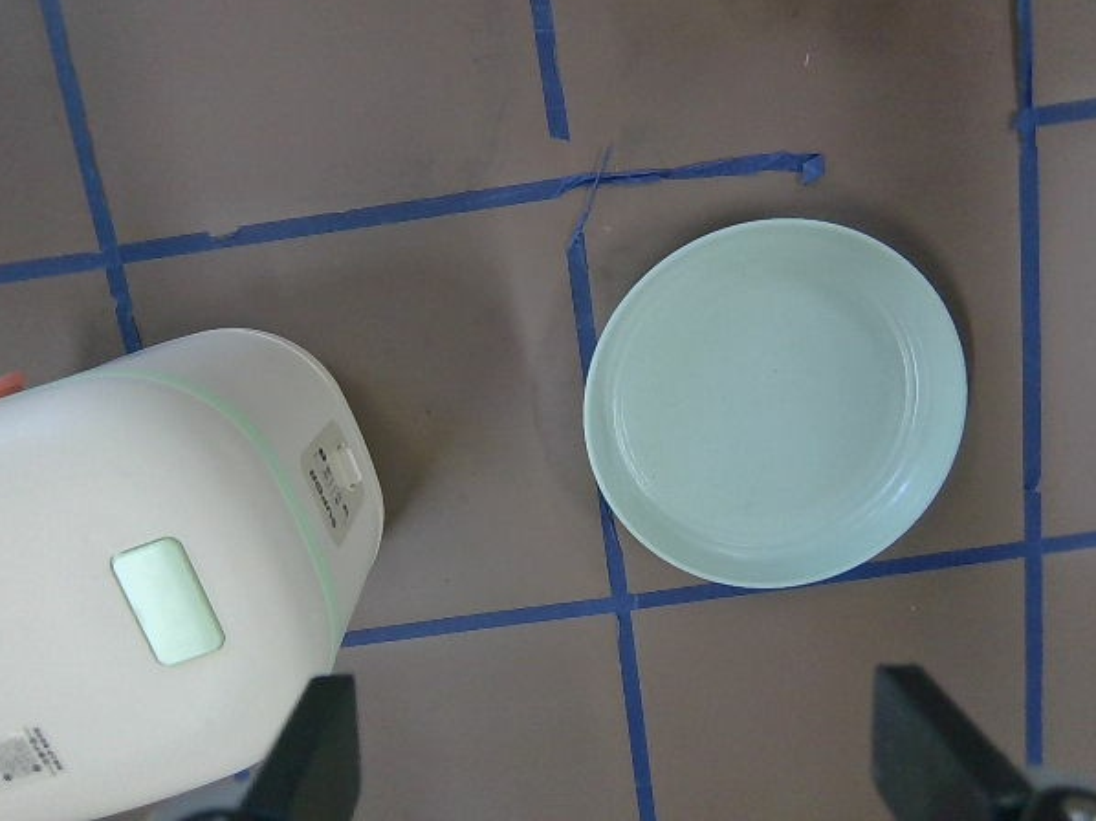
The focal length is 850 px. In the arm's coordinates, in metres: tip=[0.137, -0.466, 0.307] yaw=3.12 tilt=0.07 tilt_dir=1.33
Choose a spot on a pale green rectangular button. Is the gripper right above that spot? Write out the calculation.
Pale green rectangular button: at (158, 578)
Going straight down, the gripper lands at: (579, 403)
Offset right in the image ≈ -0.148 m
Offset up in the image ≈ -0.028 m
Image right, in the arm's axes = (cos(yaw), sin(yaw)) = (cos(3.12), sin(3.12)) = (-1.000, 0.022)
Image up, in the arm's axes = (-sin(yaw), cos(yaw)) = (-0.022, -1.000)
Move = offset right × image right + offset up × image up = -0.148 × (-1.000, 0.022) + (-0.028) × (-0.022, -1.000) = (0.149, 0.025) m
New position = tip + move = (0.137, -0.466) + (0.149, 0.025) = (0.286, -0.441) m
Length of the move = √(0.149² + 0.025²) = 0.151 m
Lined up (within 0.02 m)? 0.151 ≥ 0.02, so no
